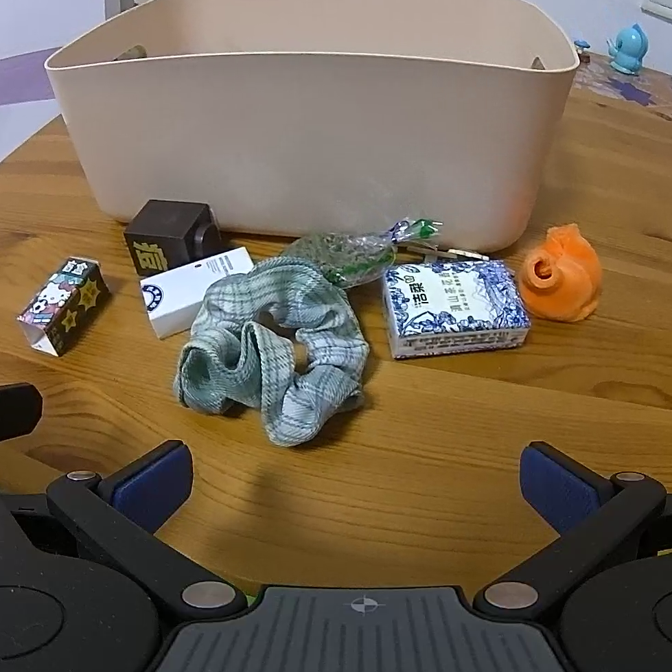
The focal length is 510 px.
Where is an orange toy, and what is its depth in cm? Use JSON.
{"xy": [564, 276], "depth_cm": 24.3}
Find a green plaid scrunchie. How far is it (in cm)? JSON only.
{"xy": [278, 354], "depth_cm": 18.9}
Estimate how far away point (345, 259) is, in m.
0.235
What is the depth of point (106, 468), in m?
0.192
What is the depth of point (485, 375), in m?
0.231
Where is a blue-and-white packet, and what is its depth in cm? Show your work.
Pixel: (453, 307)
Edge pixels: (387, 313), (521, 300)
Size in the image = √((521 − 387)² + (313 − 300)²) = 135 px
Physical size ≈ 6.4 cm
Distance = focal length × physical size ÷ size in the image = 510 × 6.4 ÷ 135 = 24.2 cm
